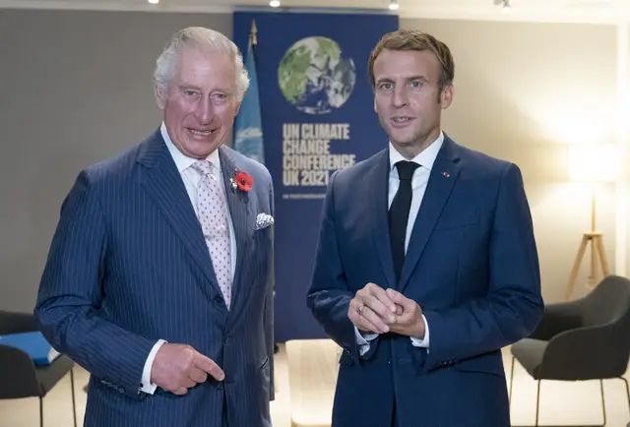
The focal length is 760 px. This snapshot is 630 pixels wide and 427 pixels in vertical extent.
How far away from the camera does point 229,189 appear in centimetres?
221

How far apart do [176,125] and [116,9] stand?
524cm

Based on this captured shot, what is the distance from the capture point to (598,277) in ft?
23.8

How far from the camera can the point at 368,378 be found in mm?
2111

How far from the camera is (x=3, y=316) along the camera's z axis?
15.9 ft

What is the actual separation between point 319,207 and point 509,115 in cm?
202

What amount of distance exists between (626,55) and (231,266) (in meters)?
6.31

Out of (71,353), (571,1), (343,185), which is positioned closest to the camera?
(71,353)

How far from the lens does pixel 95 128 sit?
22.7ft

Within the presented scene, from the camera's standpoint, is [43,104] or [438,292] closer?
[438,292]

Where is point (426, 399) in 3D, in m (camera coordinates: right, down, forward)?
(0.30, 0.50, 2.05)

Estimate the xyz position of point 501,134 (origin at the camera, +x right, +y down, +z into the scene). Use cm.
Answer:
(178, -75, 725)

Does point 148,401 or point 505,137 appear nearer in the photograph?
point 148,401

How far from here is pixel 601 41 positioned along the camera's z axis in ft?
24.0

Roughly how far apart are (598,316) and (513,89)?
291 cm

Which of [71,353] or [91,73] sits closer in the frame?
[71,353]

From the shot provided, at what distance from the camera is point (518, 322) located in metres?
2.05

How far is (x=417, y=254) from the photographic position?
6.72 feet

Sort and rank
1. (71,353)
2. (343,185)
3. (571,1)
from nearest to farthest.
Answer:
(71,353) < (343,185) < (571,1)

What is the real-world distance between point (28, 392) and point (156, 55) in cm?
359

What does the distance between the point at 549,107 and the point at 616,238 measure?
1.45m

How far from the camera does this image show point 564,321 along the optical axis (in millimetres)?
5156

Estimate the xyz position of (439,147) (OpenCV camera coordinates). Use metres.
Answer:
(0.36, -0.19, 2.20)
